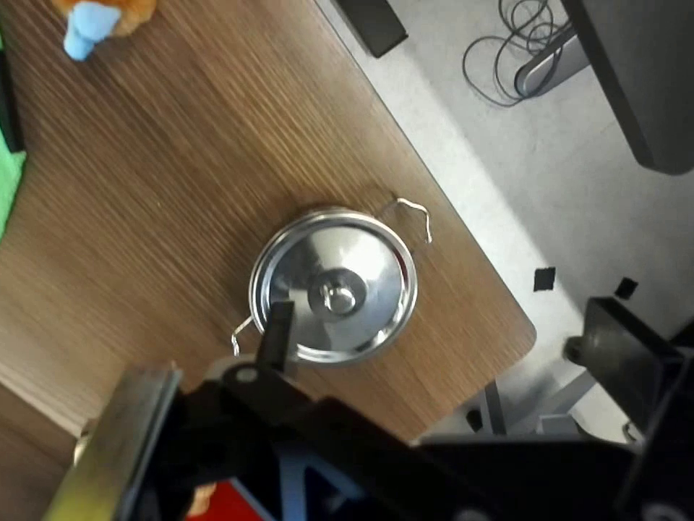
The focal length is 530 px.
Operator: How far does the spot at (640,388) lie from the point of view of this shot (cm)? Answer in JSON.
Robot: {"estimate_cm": 13.6}
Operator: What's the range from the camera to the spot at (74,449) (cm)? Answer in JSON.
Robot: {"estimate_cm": 35.6}
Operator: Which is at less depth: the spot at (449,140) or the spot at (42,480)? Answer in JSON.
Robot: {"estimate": "spot at (42,480)"}
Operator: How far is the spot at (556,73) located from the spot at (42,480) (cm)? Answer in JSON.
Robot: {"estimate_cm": 104.8}
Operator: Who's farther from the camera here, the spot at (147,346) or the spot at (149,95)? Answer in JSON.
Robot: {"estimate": "spot at (147,346)"}
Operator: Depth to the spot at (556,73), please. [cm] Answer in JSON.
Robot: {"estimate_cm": 103.5}
